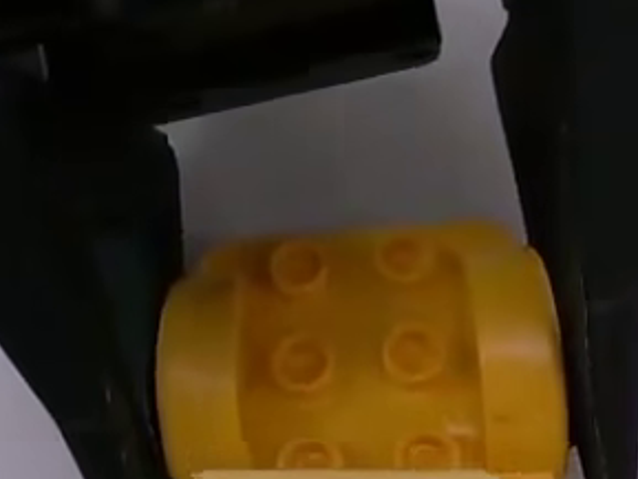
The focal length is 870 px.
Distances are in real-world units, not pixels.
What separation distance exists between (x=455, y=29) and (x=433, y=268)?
8.5cm

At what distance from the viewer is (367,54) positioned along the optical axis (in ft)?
0.424

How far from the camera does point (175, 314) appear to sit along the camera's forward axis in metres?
0.119

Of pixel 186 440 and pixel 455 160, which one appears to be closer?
pixel 186 440

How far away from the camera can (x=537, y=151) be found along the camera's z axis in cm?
11.1

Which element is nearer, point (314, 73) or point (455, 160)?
point (314, 73)

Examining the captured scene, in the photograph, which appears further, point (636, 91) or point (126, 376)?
point (126, 376)

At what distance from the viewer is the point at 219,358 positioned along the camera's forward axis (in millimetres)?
114

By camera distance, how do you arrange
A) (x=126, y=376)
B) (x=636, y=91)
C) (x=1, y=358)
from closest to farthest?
(x=636, y=91)
(x=126, y=376)
(x=1, y=358)

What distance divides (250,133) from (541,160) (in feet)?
0.273

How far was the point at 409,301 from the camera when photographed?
11.9cm

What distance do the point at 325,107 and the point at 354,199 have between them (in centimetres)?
2.4

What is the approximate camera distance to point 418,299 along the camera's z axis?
0.120 metres

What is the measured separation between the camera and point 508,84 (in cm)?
12.2

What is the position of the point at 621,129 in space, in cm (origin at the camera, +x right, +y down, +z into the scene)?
(3.4, -1.2, 9.6)

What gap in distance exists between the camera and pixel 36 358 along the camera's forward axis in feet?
0.364

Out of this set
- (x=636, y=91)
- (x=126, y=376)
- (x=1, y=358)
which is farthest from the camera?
(x=1, y=358)

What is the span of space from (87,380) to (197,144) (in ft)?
0.251

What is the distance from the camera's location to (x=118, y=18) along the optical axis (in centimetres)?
9.6

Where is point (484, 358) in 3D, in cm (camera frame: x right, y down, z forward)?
(2.2, 1.6, 11.2)

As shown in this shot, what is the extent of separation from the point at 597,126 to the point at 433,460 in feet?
0.154

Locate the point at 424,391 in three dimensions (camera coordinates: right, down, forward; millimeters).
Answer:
(14, 20, 115)

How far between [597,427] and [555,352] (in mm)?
13
